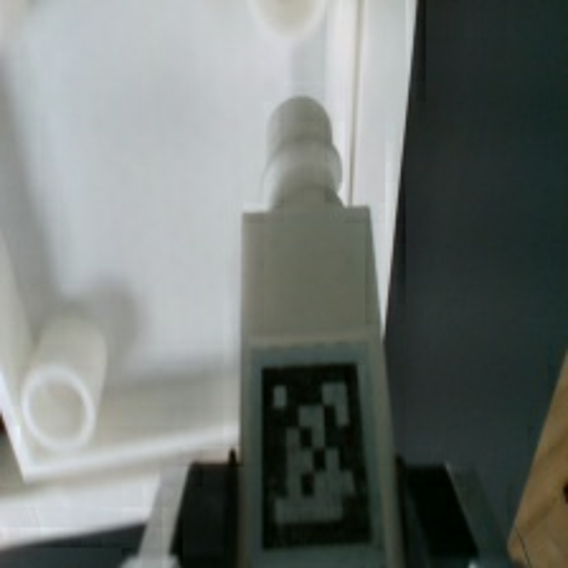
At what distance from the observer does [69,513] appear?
0.220 meters

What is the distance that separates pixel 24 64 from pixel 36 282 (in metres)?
0.063

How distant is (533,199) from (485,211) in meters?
0.028

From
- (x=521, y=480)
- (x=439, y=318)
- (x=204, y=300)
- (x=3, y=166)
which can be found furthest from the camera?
(x=521, y=480)

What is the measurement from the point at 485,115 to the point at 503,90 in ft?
0.033

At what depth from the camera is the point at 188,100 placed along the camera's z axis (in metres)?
0.180

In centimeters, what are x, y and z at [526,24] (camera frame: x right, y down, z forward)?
(11.3, -6.8, 19.1)

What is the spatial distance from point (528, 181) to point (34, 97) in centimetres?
24.5

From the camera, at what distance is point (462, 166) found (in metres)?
0.211

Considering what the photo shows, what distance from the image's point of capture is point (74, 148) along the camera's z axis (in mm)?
180

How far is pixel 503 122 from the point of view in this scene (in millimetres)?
206

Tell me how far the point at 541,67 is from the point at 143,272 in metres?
0.208

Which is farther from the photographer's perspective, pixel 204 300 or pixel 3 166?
pixel 204 300

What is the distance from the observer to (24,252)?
19.3cm

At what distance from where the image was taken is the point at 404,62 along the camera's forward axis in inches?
6.41

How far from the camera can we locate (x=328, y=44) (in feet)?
0.592

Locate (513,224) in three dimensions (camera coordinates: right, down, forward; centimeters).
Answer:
(12.8, -1.8, 22.8)

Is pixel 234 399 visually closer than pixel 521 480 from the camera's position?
Yes

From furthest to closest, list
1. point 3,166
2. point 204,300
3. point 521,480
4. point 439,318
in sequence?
1. point 521,480
2. point 439,318
3. point 204,300
4. point 3,166

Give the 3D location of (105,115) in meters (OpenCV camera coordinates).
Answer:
(-0.081, -0.041, 0.177)

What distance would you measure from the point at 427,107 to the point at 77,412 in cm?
19.8

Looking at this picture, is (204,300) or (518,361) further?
(518,361)

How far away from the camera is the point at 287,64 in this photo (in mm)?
181
